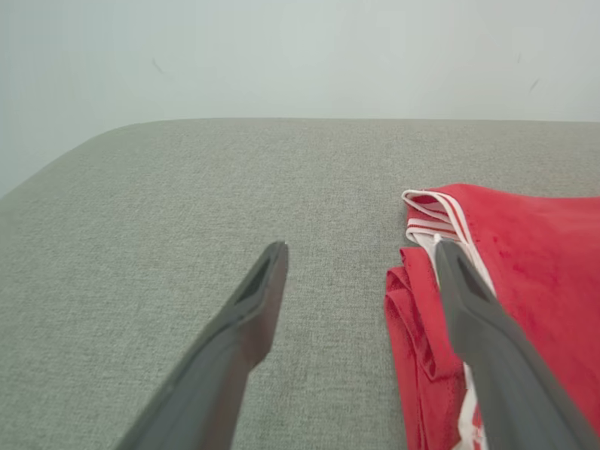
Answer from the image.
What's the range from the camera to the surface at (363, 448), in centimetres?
14.2

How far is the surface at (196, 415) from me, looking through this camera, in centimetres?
6.3

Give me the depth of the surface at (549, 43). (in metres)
0.486

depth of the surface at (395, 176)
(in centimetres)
29.2

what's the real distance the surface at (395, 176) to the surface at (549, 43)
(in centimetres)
41.4

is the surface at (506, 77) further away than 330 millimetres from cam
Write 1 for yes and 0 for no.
1

